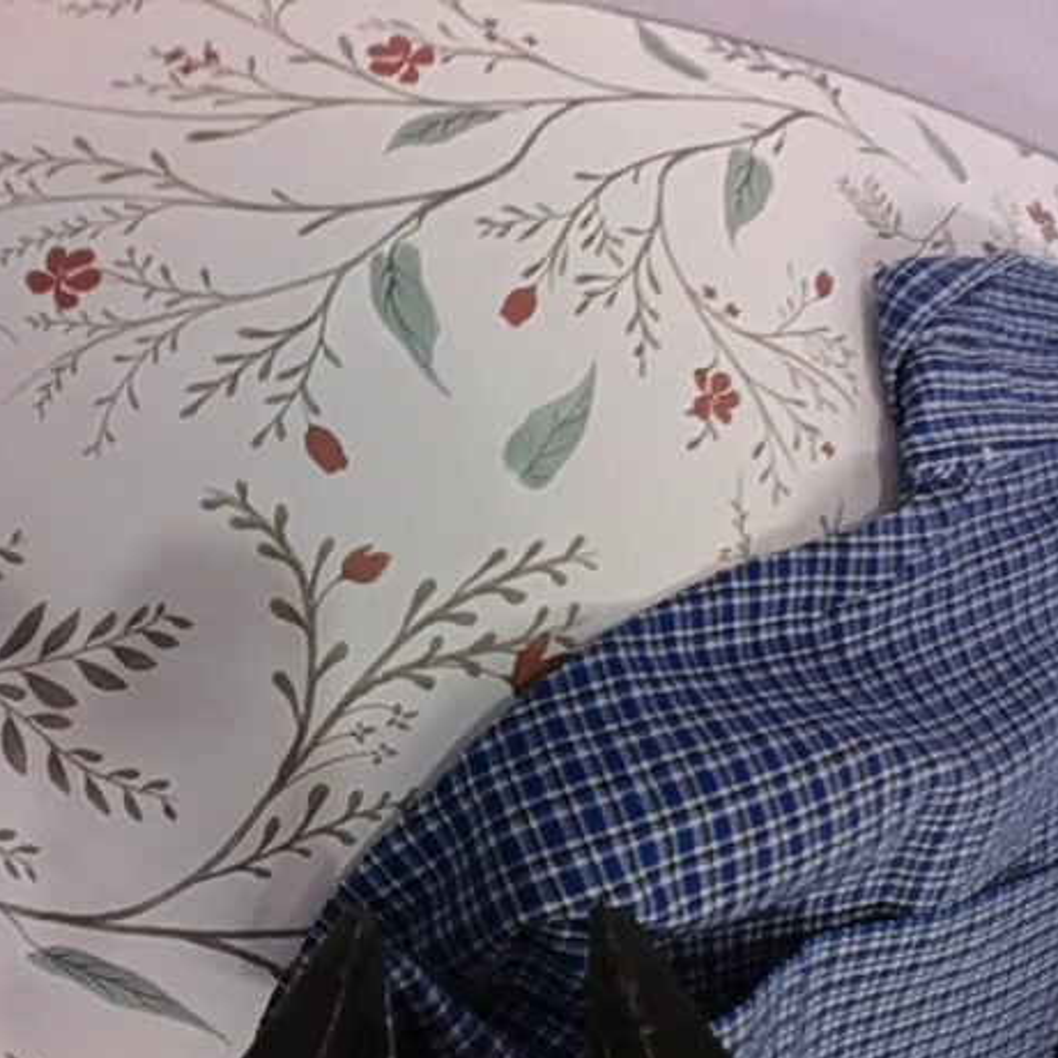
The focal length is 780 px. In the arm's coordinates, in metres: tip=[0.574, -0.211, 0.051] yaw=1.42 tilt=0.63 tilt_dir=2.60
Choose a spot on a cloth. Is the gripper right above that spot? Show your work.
Cloth: pixel (893, 780)
Going straight down, the gripper lands at: (428, 863)
Error right in the image ≈ 0.092 m
Error up in the image ≈ 0.010 m
Image right, in the arm's axes = (cos(yaw), sin(yaw)) = (cos(1.42), sin(1.42)) = (0.150, 0.989)
Image up, in the arm's axes = (-sin(yaw), cos(yaw)) = (-0.989, 0.150)
Move = error right * image right + error up * image up = 0.092 * (0.150, 0.989) + 0.010 * (-0.989, 0.150) = (0.004, 0.092) m
Target = tip + move = (0.574, -0.211) + (0.004, 0.092) = (0.578, -0.119) m
Length of the move = sqrt(0.004^2 + 0.092^2) = 0.092 m
Lined up (within 0.02 m)? 0.092 >= 0.02, so no
